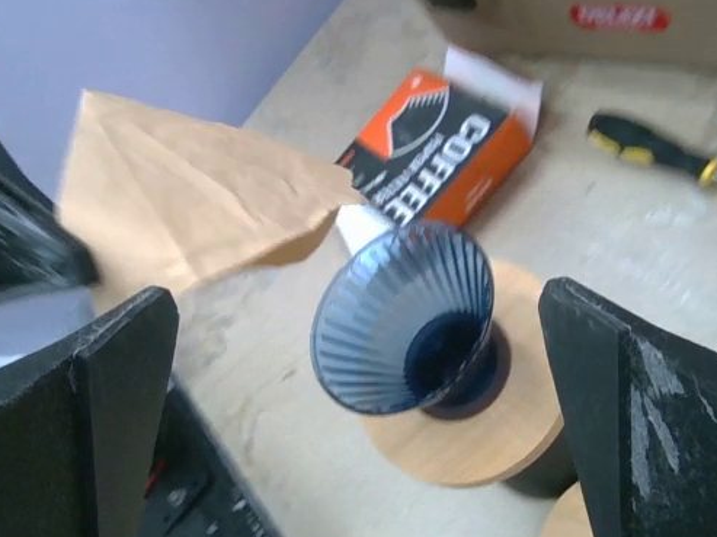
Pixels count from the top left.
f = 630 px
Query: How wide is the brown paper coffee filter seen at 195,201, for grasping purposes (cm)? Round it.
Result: 8 cm
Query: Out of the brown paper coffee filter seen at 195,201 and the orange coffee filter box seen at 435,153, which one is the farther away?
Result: The orange coffee filter box
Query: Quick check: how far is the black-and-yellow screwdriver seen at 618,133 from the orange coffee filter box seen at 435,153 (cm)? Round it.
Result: 14 cm
